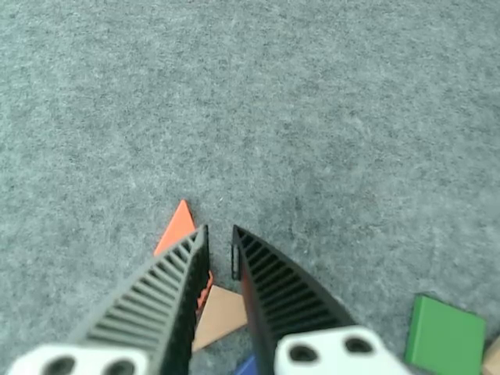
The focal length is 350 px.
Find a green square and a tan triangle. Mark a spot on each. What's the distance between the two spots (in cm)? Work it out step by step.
Green square: pixel (447, 335), depth ~ 18.5 cm
Tan triangle: pixel (223, 316), depth ~ 17.6 cm
Difference across the image ~ 11.7 cm
Depth difference = 18.5 - 17.6 = 0.9 cm
Distance = sqrt(difference across the image**2 + depth difference**2) = sqrt(11.7**2 + 0.9**2) = 11.7 cm
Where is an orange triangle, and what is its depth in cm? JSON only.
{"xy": [181, 226], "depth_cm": 19.0}
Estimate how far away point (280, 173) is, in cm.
22.0
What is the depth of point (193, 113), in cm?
23.1
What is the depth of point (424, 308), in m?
0.190
